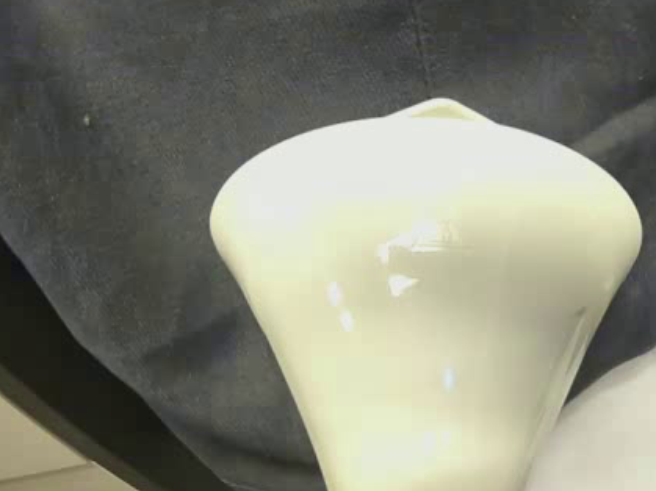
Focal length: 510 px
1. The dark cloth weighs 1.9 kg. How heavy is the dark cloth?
1.9 kg
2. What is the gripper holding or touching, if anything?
No gripper fingers can be clearly made out, so it isn't possible to tell whether anything is being held.
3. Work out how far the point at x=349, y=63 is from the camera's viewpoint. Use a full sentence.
The camera is separated from the point at x=349, y=63 by 0.117 m.
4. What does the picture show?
A glossy, off-white object with a wide, rounded end is seen up close in front of dark grey fabric.
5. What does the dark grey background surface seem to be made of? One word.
Fabric
